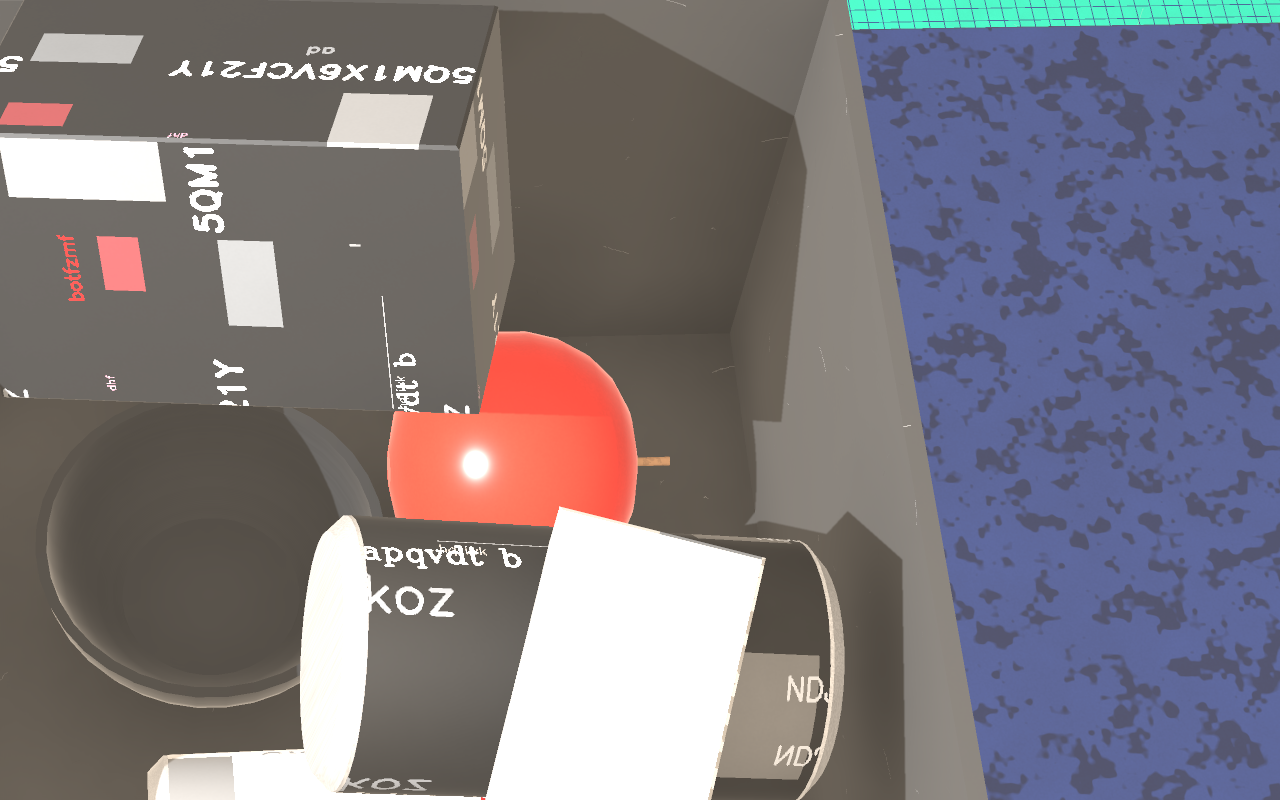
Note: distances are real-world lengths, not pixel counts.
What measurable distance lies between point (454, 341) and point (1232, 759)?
0.295 m

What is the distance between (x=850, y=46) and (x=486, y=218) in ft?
0.371

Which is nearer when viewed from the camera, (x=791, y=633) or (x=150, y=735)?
(x=791, y=633)

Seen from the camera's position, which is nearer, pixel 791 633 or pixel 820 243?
pixel 791 633

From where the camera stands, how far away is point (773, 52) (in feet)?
2.581

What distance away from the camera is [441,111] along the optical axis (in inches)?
26.91

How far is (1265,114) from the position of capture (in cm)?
98.8

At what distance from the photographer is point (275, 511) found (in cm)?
84.9

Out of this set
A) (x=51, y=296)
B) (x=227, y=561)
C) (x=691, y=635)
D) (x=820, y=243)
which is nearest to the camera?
(x=691, y=635)

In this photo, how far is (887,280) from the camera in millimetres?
725

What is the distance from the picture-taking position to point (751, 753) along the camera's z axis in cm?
69.7

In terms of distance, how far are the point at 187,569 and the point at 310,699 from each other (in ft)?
0.475

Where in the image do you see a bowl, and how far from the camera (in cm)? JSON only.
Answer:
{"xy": [194, 545], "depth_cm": 84.5}

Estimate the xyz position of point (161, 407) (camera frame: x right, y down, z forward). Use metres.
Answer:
(-0.135, 0.002, 0.828)

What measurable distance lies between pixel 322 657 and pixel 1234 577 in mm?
325

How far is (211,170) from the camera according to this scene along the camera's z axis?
68.1 centimetres

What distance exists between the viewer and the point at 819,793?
0.803 meters

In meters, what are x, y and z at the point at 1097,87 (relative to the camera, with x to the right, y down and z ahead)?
(0.154, -0.105, 0.984)
